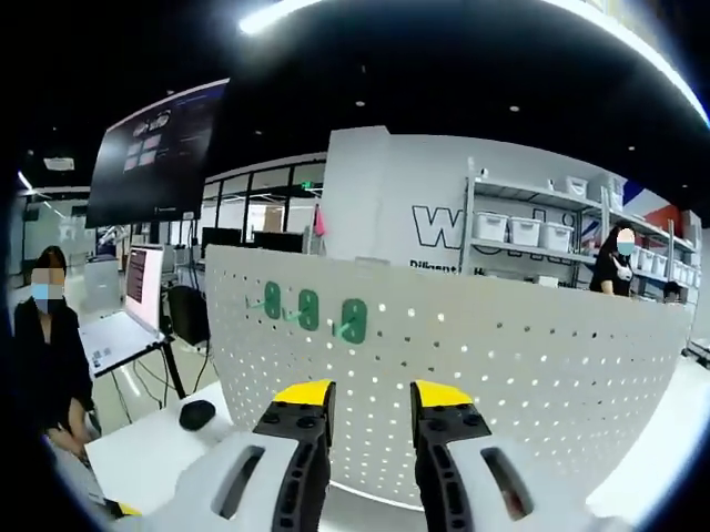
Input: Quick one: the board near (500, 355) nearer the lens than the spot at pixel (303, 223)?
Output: Yes.
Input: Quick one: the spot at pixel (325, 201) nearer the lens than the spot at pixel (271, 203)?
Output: Yes.
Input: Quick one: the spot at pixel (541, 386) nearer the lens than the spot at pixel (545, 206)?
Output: Yes.
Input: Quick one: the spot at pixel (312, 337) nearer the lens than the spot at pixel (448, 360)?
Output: No.
